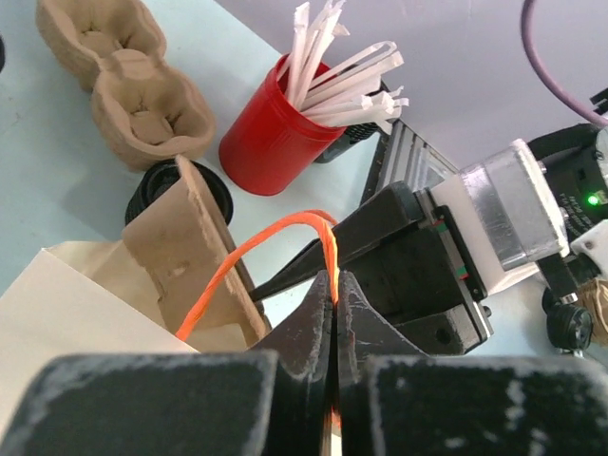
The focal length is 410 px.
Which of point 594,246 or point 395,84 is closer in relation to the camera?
point 594,246

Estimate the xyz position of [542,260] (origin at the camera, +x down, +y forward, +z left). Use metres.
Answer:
(0.012, 0.140, -0.086)

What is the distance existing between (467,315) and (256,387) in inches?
6.79

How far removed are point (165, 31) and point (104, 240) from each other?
12.85 inches

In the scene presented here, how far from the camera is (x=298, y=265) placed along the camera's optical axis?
22.1 centimetres

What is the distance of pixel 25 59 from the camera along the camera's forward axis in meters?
0.459

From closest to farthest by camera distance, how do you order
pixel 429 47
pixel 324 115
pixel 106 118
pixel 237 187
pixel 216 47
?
1. pixel 106 118
2. pixel 324 115
3. pixel 237 187
4. pixel 216 47
5. pixel 429 47

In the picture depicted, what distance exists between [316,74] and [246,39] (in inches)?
9.41

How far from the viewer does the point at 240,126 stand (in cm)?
49.0

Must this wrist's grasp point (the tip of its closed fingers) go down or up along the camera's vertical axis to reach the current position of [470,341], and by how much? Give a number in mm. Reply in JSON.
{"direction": "down", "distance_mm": 33}

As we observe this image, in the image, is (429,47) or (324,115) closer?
(324,115)

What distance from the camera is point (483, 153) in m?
0.806

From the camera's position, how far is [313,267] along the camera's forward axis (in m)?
0.217

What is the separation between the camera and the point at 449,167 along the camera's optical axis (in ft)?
2.768

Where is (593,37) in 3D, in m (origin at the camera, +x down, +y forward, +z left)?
(-0.296, 0.591, -0.449)

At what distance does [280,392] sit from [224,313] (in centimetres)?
19.3

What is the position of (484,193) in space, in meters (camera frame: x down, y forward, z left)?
(-0.013, 0.143, -0.066)

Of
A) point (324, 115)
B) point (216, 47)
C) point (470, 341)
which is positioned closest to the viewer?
point (470, 341)

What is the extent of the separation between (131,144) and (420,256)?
12.28 inches

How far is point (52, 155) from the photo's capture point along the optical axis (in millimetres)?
431

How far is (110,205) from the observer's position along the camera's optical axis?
0.439 meters

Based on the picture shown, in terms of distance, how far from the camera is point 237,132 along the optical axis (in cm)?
50.0

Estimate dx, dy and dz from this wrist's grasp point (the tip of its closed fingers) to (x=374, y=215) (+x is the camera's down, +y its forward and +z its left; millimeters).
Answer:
(-25, 49, -23)

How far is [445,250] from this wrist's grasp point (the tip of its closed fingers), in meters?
0.066

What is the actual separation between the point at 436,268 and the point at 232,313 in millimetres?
115

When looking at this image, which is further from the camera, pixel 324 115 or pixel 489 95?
pixel 489 95

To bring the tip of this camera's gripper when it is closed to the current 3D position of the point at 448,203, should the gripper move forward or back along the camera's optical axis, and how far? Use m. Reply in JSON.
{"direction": "forward", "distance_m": 0.042}
